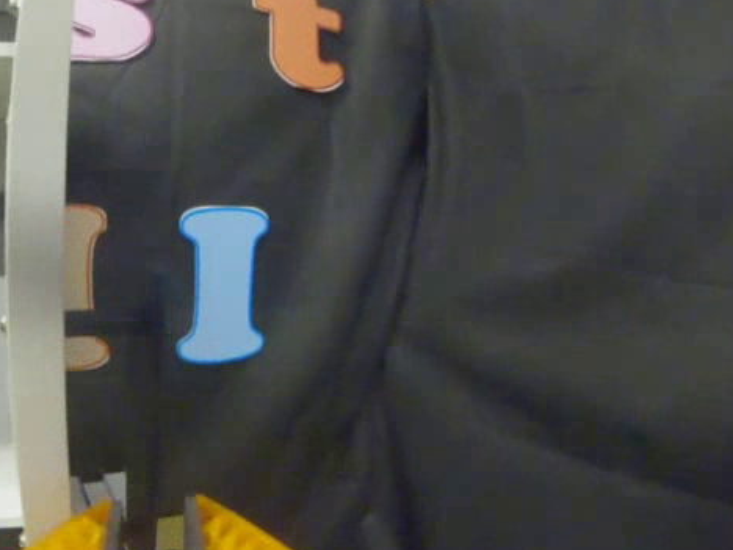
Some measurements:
The spot at pixel (520, 276) or the spot at pixel (356, 384): which one is farther away from the camera?
a) the spot at pixel (520, 276)
b) the spot at pixel (356, 384)
-> b)
How far is the spot at pixel (533, 226) from me, looking through this camera?
a) 20.8 centimetres
b) 33.5 centimetres
c) 87.4 centimetres
d) 54.1 centimetres
-> c)
Which is the closer of the two, the spot at pixel (431, 218) or the spot at pixel (238, 326)?
a) the spot at pixel (238, 326)
b) the spot at pixel (431, 218)
-> a)
Give the depth of the spot at pixel (379, 541) relative to the camera.
a) 64.8 centimetres
b) 113.6 centimetres
-> b)
I want to know how far the spot at pixel (320, 28) is from the camera.
a) 93.4 centimetres
b) 156.1 centimetres
c) 55.9 centimetres
-> a)
How far is the spot at pixel (379, 541) from the spot at pixel (238, 326)?
a) 29.9 centimetres
b) 122.2 centimetres
c) 76.5 centimetres
d) 47.8 centimetres
-> c)
Say how far the spot at pixel (533, 226) is from the spot at pixel (356, 384).
a) 34.5 centimetres
b) 52.6 centimetres
-> b)
Any idea how far the spot at pixel (320, 28) is from the spot at pixel (431, 218)?
a) 49.3 centimetres
b) 93.3 centimetres
c) 26.1 centimetres
-> a)
